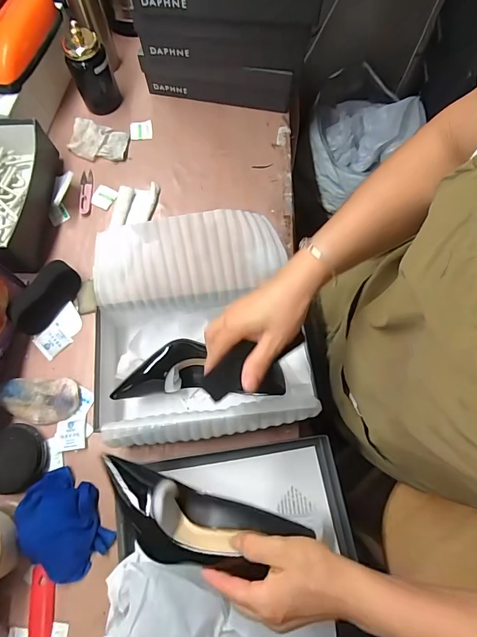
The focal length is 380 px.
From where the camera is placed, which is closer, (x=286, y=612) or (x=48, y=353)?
(x=286, y=612)

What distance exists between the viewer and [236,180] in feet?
2.294

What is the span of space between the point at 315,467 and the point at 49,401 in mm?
410

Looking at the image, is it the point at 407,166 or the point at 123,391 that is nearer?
the point at 407,166

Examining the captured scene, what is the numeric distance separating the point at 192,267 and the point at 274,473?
1.040ft

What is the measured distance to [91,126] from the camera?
27.62 inches

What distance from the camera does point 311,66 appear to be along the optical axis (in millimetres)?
859

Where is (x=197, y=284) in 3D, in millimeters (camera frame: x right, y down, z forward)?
(-60, -52, 533)

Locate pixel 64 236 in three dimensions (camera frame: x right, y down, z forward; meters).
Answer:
(-0.327, -0.155, 0.670)

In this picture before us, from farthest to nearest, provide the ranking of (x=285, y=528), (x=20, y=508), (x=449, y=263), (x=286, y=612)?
1. (x=20, y=508)
2. (x=285, y=528)
3. (x=286, y=612)
4. (x=449, y=263)

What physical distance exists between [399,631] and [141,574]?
0.840 feet

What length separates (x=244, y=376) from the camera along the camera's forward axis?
0.378 metres

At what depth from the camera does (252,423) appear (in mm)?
511

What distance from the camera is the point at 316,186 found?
88.5 cm

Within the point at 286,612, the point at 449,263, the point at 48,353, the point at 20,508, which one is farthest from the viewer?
the point at 48,353

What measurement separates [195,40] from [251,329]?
1.779 ft

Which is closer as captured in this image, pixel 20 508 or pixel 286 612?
pixel 286 612

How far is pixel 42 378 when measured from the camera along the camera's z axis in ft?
1.931

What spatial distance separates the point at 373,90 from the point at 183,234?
2.326ft

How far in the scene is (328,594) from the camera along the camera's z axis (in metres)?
0.356

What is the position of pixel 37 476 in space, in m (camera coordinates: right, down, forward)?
(-0.298, 0.230, 0.557)

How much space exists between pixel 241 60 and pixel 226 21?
0.071m

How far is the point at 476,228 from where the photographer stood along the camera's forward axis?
9.42 inches
